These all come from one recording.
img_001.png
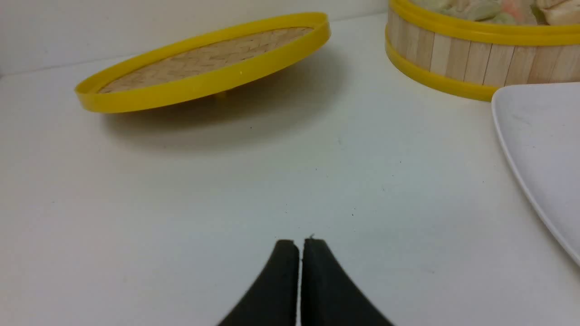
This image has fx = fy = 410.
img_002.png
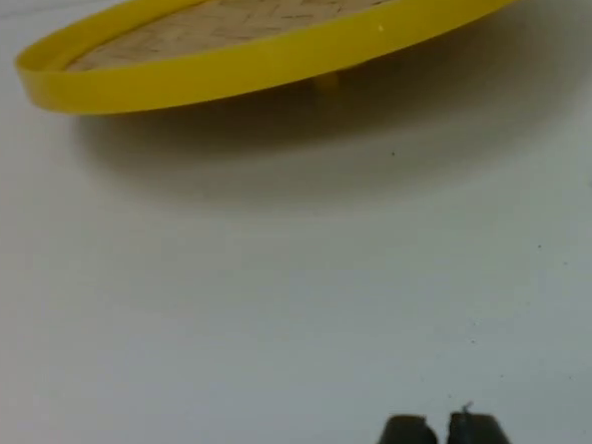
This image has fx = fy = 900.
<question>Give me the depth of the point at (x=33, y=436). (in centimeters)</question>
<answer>31.4 centimetres</answer>
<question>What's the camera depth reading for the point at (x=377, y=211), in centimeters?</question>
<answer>36.5 centimetres</answer>
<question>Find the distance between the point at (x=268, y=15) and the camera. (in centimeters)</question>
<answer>48.0 centimetres</answer>
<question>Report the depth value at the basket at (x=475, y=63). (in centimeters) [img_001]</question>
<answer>37.4 centimetres</answer>
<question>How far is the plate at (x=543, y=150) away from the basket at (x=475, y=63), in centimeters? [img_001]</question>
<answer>9.9 centimetres</answer>
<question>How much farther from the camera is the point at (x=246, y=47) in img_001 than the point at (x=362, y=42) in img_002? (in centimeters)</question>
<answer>16.6 centimetres</answer>
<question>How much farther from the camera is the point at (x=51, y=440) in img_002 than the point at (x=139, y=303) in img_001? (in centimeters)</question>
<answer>4.5 centimetres</answer>
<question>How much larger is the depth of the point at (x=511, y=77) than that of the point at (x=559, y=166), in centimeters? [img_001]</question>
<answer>5.7 centimetres</answer>
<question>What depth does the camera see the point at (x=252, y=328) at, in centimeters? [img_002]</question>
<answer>33.0 centimetres</answer>
